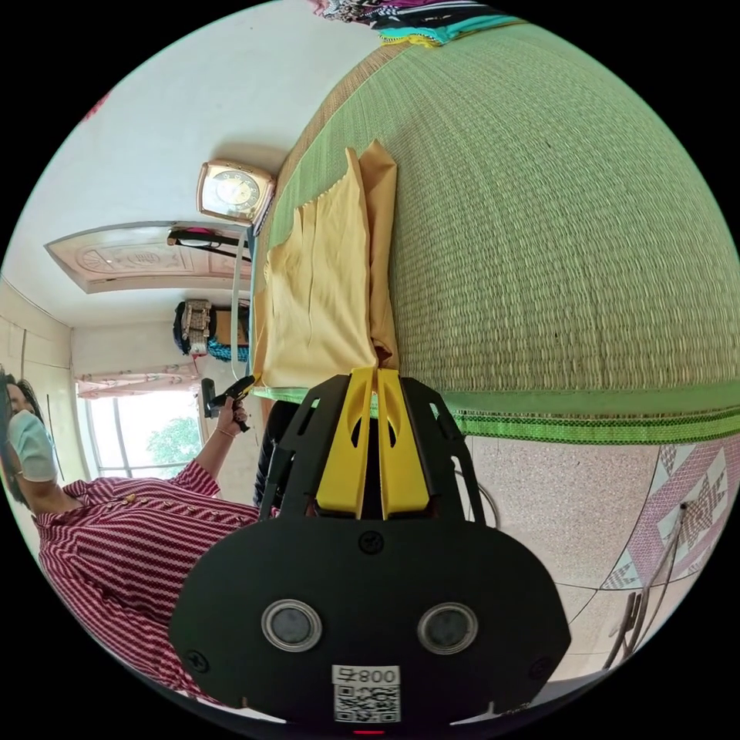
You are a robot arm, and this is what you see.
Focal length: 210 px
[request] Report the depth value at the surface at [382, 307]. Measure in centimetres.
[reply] approx. 22.8 centimetres
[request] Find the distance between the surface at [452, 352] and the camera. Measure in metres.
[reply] approx. 0.192 metres
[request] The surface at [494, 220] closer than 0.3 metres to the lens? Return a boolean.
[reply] true
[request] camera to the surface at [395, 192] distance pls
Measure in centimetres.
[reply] approx. 22.1 centimetres
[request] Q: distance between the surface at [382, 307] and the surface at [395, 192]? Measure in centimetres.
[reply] approx. 17.2 centimetres
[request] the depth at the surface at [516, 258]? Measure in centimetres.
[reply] approx. 13.3 centimetres
